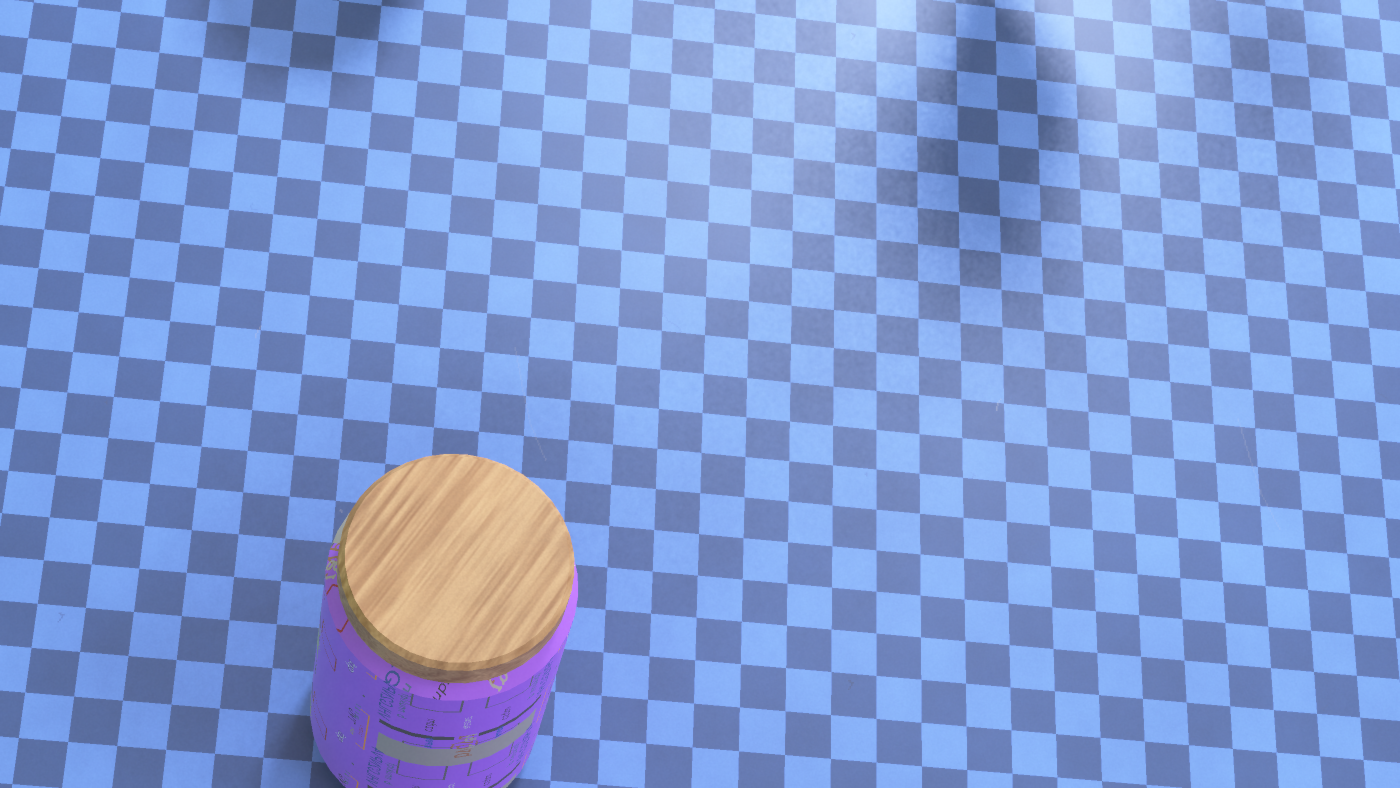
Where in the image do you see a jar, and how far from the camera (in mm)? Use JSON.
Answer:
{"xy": [441, 627], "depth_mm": 960}

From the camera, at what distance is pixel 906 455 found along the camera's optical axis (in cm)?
118.0

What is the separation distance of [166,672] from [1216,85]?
519mm

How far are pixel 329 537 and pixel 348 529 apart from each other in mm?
157

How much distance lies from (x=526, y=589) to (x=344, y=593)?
0.194 feet

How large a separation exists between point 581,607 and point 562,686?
0.033 m

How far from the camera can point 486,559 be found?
3.194 feet

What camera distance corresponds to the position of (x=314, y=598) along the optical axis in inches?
43.81

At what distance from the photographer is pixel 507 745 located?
1.032 metres

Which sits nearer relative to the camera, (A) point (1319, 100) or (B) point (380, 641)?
(B) point (380, 641)

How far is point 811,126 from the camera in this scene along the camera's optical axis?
124.3 cm

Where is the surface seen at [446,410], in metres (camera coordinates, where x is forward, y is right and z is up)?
(1.157, -0.099, -0.006)

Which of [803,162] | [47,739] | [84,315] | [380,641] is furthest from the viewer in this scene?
[803,162]

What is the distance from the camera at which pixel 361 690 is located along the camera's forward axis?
3.248 feet

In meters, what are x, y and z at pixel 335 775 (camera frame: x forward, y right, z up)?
(1.076, -0.132, -0.138)

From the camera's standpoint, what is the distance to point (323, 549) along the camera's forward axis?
3.682ft

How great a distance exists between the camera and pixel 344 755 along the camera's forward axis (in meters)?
1.051

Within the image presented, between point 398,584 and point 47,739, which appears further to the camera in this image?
point 47,739
